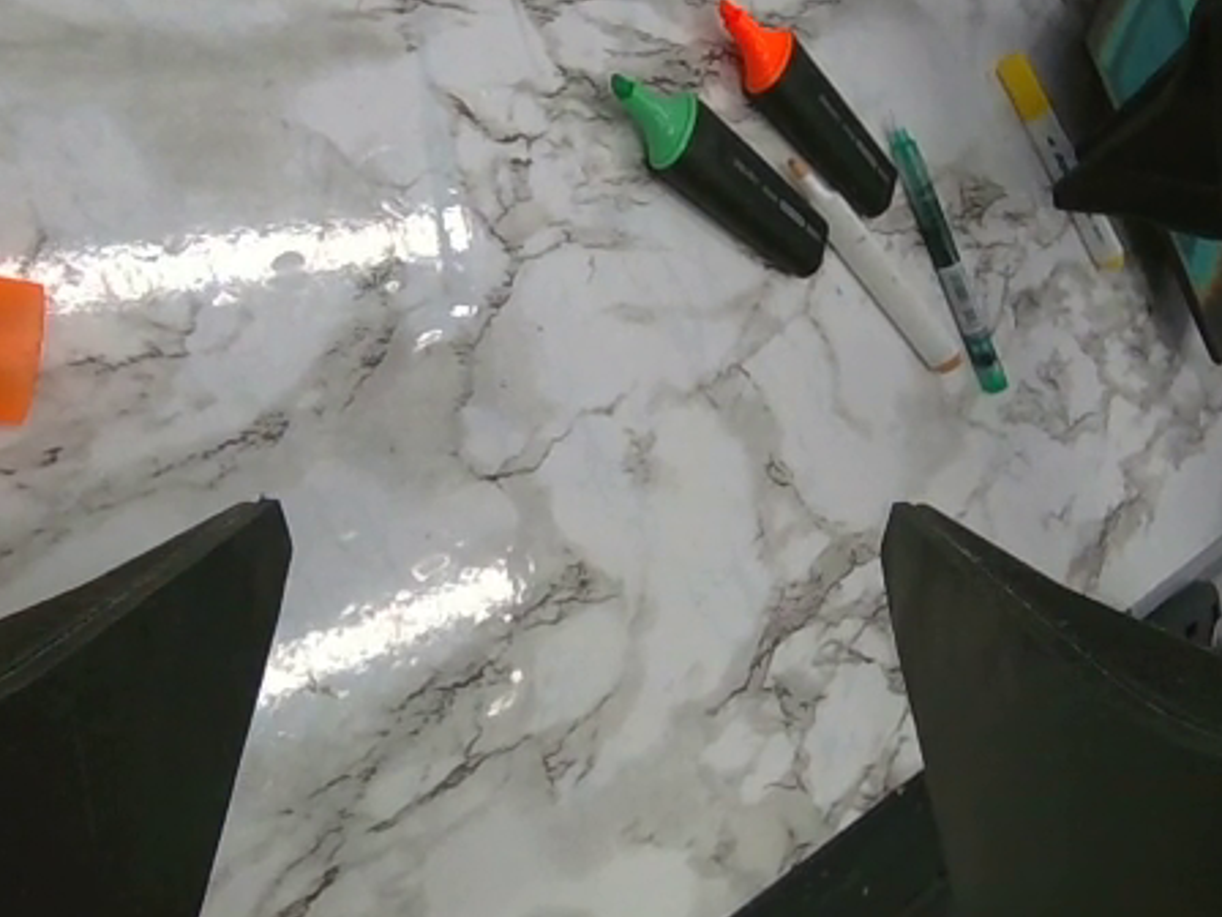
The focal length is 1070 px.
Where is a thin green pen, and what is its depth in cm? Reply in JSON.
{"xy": [928, 211], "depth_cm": 41.5}
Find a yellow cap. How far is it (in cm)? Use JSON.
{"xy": [1018, 80], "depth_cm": 48.4}
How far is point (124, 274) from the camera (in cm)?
21.8
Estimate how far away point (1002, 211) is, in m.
0.466
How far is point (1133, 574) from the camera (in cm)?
52.7
